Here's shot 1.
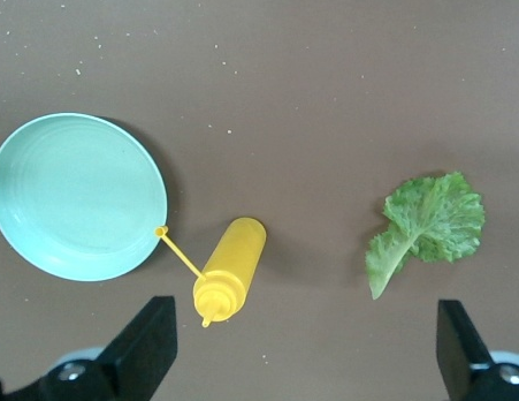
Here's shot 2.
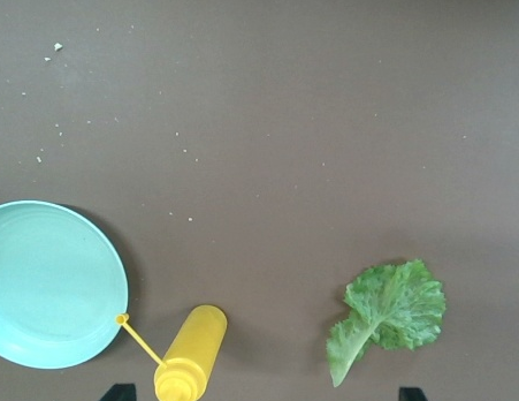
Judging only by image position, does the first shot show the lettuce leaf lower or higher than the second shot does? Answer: Higher
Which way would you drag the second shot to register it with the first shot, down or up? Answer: Up
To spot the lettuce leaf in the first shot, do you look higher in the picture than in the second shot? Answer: Yes
